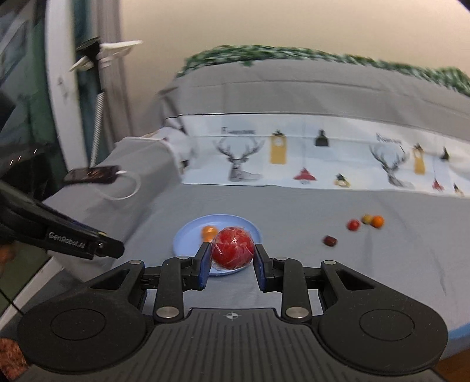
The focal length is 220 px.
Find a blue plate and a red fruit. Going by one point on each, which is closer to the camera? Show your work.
Blue plate: pixel (186, 241), depth ≈ 50.8 cm
Red fruit: pixel (232, 251), depth ≈ 13.0 cm
Comparison: 13.0 < 50.8
Answer: red fruit
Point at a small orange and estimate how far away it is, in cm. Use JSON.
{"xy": [377, 222], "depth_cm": 49.7}
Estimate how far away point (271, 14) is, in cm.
73.7
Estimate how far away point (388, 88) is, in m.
0.633
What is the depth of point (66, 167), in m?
1.018
